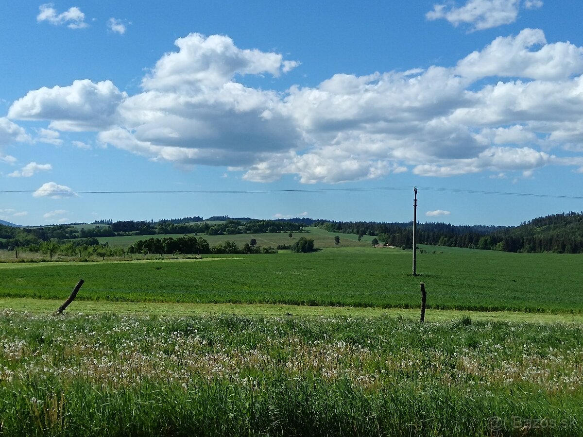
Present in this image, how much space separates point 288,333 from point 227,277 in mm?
40947

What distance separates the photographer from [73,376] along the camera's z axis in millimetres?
7719

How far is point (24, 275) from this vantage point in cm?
5031

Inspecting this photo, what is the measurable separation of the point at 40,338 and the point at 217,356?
5342 mm

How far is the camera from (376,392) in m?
7.06

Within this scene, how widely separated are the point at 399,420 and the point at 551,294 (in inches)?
1831

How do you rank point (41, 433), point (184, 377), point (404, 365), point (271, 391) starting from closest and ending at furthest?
point (41, 433)
point (271, 391)
point (184, 377)
point (404, 365)

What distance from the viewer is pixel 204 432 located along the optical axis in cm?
551

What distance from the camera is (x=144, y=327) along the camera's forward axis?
14219 mm

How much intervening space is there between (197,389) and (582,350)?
36.2 feet

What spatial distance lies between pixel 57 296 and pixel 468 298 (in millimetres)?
29269

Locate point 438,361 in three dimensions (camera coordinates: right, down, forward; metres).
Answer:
(3.43, 3.33, 11.10)

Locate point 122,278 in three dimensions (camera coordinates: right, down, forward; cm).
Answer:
(-1750, 622, 4928)

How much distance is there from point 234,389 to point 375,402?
6.32 feet

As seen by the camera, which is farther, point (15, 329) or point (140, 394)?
point (15, 329)

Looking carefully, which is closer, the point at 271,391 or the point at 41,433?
the point at 41,433

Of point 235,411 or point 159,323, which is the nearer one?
point 235,411

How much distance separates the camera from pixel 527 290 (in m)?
48.5

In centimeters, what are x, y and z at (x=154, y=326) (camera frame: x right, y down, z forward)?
(-417, 329, 1445)

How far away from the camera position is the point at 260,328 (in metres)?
14.6

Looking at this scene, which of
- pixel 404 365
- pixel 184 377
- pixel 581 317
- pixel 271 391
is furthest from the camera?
pixel 581 317

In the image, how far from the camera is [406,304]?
102ft

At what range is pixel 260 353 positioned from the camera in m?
11.0
